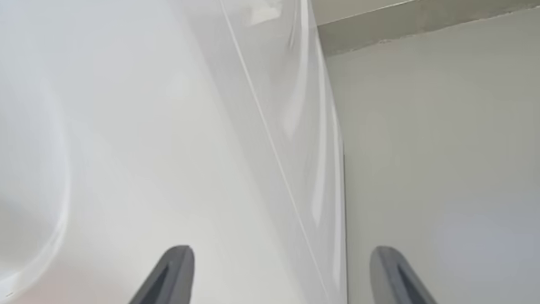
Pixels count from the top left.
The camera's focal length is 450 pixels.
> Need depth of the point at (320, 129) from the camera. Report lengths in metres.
Looks like 0.446 metres.
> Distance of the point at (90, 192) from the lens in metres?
Roughly 0.223 metres.
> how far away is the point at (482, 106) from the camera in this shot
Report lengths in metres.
0.611 metres from the camera.
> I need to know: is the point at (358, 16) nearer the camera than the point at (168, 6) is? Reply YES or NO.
NO
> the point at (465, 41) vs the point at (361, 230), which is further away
The point at (465, 41), I'd say.
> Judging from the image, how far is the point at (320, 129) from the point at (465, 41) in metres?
Straight line: 0.419 metres.
